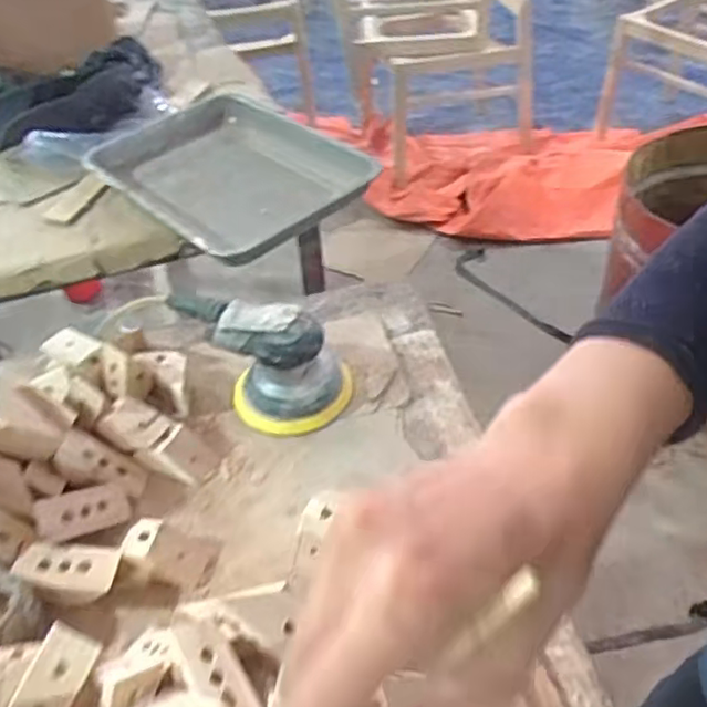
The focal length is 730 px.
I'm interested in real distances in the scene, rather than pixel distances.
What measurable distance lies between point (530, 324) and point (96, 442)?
5.180 ft

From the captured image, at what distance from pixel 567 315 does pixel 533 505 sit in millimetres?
1893

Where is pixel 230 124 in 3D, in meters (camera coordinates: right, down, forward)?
(-0.212, -0.396, 1.270)

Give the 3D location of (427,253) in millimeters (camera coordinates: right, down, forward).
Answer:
(240, -322, 2375)

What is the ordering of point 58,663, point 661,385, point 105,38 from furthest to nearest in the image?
point 105,38 → point 58,663 → point 661,385

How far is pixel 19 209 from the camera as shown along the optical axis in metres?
1.16

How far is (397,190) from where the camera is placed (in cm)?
252.0

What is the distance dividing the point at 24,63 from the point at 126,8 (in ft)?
1.25

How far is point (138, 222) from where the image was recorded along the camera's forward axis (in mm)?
1123

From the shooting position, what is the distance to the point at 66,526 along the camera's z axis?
61.2 centimetres

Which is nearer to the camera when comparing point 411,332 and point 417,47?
point 411,332

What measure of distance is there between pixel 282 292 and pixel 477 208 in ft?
2.33

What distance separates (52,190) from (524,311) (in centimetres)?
136.1

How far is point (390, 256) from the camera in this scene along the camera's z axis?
2.37 metres

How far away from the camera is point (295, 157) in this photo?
117.2cm

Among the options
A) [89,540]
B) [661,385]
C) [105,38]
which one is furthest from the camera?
[105,38]

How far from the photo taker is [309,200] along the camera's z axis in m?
1.08

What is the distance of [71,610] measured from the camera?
0.59m

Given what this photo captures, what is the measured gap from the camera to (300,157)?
1.17 meters

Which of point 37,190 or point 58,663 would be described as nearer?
point 58,663

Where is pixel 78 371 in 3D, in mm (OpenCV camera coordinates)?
(-276, 18, 734)

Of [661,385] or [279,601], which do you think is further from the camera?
[279,601]

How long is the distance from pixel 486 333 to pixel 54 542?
63.75 inches
